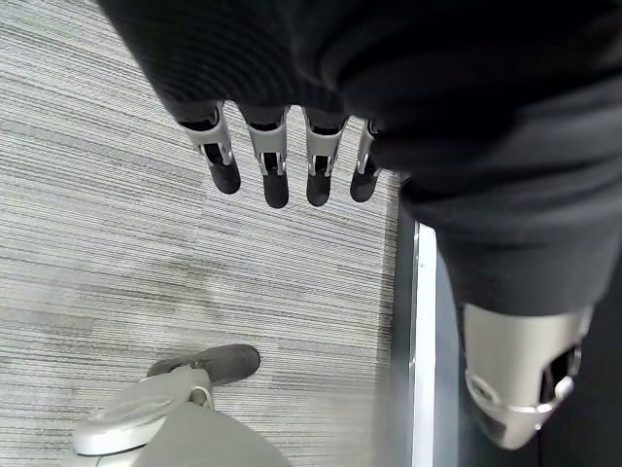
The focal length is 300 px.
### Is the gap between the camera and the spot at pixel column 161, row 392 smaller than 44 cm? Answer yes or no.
yes

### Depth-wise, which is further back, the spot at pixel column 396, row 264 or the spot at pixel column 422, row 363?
the spot at pixel column 396, row 264

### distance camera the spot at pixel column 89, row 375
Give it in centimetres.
~46.5 cm

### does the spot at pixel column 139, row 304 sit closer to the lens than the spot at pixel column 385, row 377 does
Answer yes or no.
yes

